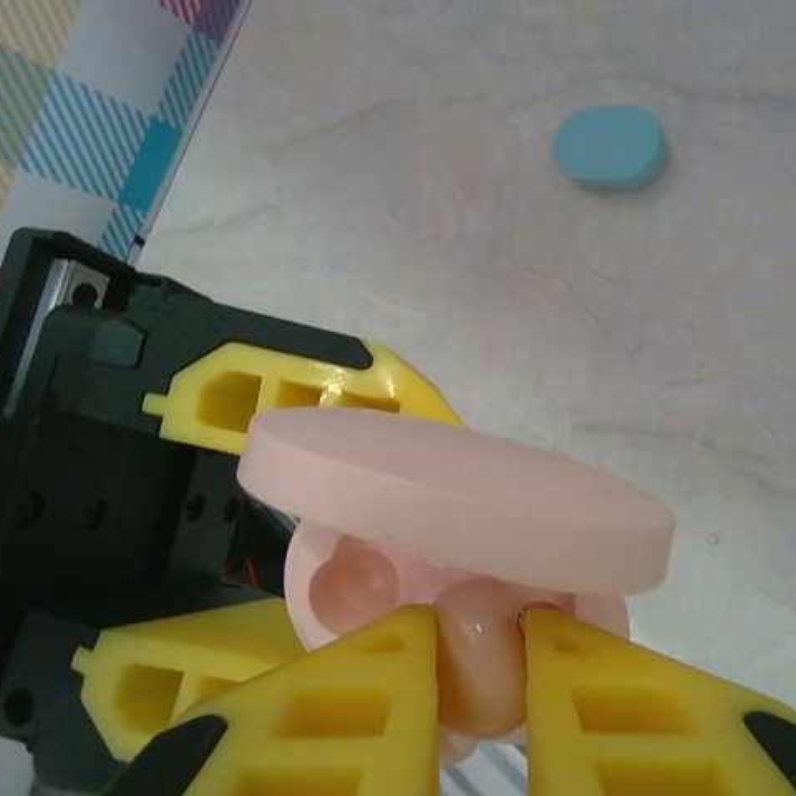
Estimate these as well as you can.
Out of the closed light blue oval case @ (611, 146) and the pink lid, the one positioned farther from the gripper's fingertips is the closed light blue oval case.
Toward the pink earbud, the closed light blue oval case @ (611, 146) must move in the image in this vertical direction: down.
With the closed light blue oval case @ (611, 146) as the reference, the pink earbud lies to the left in the picture.
the depth move for the closed light blue oval case @ (611, 146) to reach the pink earbud, relative to the camera, is closer
